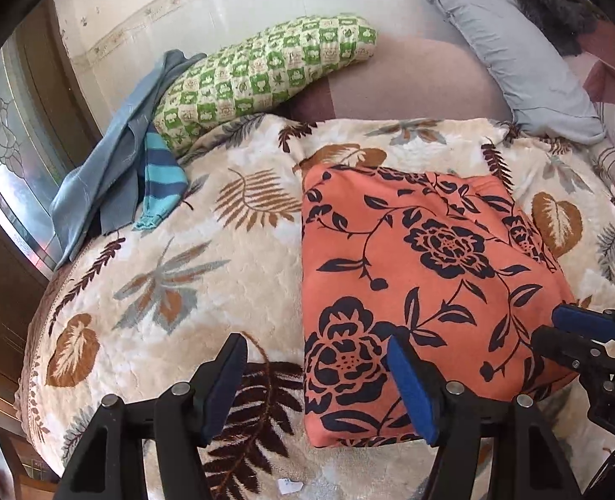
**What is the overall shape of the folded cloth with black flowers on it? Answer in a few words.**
Roughly rectangular

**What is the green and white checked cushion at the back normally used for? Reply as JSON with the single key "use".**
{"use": "resting the head or body on"}

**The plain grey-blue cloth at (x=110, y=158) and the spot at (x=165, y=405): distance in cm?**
around 51.0 cm

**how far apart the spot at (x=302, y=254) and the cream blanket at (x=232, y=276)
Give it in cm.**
around 9.0 cm

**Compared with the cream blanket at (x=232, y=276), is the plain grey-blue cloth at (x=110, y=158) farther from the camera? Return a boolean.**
true

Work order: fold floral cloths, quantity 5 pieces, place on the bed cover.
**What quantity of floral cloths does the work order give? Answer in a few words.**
5 pieces

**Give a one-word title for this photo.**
Laundry

